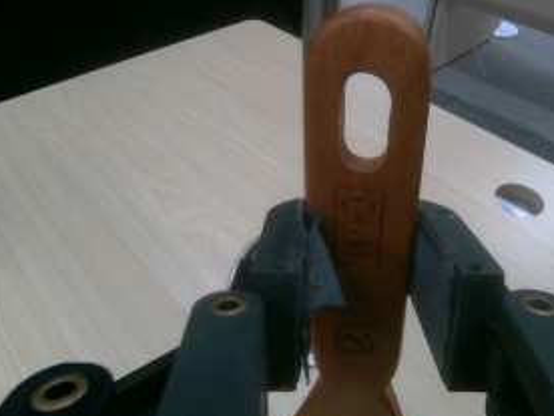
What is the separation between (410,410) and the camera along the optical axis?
11.69 inches

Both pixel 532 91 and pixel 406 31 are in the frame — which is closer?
pixel 406 31

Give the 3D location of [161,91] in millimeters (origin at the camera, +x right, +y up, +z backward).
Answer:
(-151, 154, -591)

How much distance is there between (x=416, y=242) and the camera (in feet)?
0.310

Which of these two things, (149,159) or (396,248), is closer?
(396,248)

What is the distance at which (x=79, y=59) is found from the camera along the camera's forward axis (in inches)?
42.42

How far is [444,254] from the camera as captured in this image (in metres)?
0.078

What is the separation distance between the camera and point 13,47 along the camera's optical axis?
975 mm

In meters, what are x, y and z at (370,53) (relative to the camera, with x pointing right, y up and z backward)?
(0.018, 0.030, -0.082)

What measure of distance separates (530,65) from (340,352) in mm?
2441

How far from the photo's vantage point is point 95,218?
43.6 cm

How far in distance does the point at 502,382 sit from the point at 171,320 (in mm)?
317

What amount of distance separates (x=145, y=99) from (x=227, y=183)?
20.0 centimetres

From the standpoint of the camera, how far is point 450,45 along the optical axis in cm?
195.9

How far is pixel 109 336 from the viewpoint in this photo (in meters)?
0.348

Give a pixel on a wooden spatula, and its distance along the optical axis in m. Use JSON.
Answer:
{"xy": [364, 214], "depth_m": 0.093}

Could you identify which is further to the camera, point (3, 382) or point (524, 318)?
point (3, 382)

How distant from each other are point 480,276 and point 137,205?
1.352 ft
